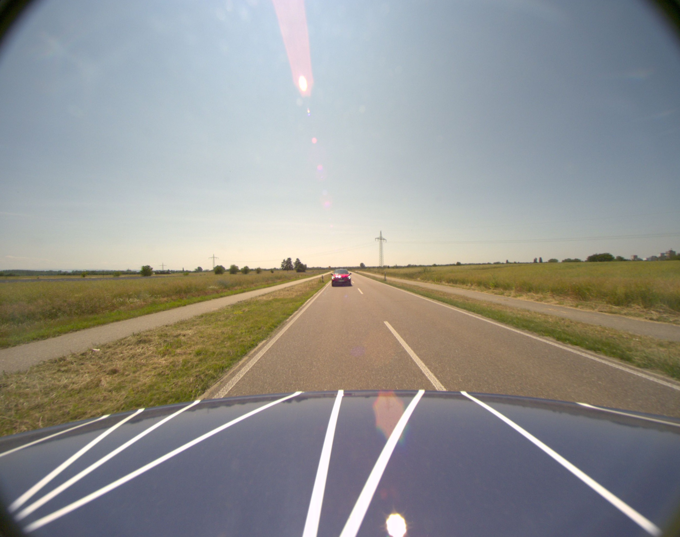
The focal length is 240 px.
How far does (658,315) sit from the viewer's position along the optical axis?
28.5 ft

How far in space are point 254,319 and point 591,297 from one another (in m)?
15.2

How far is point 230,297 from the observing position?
17969 mm

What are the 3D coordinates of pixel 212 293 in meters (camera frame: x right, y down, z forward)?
(-9.82, 1.71, 18.13)

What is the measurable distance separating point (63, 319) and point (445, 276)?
94.4 feet

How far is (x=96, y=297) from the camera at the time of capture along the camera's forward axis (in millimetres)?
10958

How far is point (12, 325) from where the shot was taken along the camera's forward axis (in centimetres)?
816

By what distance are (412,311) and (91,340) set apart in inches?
414

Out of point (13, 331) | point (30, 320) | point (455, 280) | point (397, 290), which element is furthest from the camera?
point (455, 280)

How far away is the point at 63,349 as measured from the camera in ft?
20.9

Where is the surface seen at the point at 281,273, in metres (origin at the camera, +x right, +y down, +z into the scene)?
(-10.66, 0.39, 42.19)

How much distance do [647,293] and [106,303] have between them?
22797 mm

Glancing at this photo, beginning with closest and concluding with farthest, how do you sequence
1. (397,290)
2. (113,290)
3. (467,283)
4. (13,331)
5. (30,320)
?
1. (13,331)
2. (30,320)
3. (113,290)
4. (397,290)
5. (467,283)

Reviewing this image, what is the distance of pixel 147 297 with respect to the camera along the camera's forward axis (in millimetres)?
12850

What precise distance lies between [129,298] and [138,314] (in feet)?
9.24

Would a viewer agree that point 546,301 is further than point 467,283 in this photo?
No

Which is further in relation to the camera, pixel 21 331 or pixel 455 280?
pixel 455 280

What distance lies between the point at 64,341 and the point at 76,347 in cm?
140

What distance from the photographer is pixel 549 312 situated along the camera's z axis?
9.95m

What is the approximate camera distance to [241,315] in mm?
9879

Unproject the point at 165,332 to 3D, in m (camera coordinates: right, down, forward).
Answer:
(-5.51, 1.91, 7.46)

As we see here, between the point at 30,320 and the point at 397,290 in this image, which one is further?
the point at 397,290

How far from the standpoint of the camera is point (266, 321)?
7.82 metres
